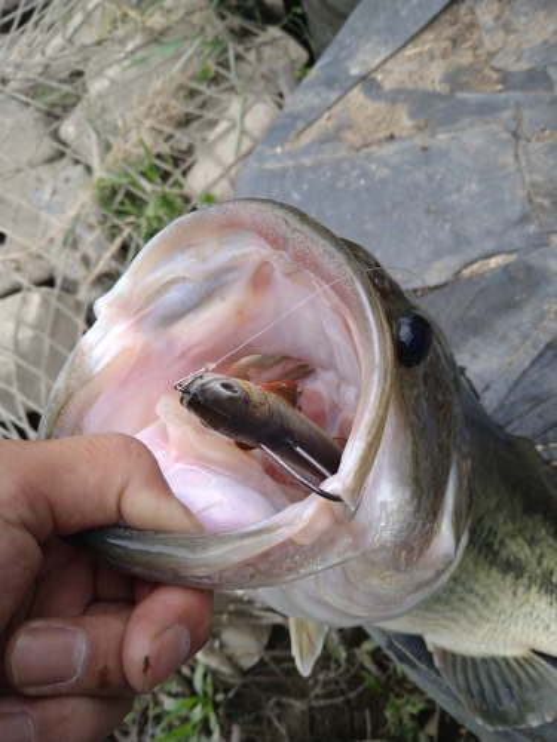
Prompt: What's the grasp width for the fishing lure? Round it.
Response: 2 centimetres

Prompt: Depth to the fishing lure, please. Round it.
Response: 28 centimetres

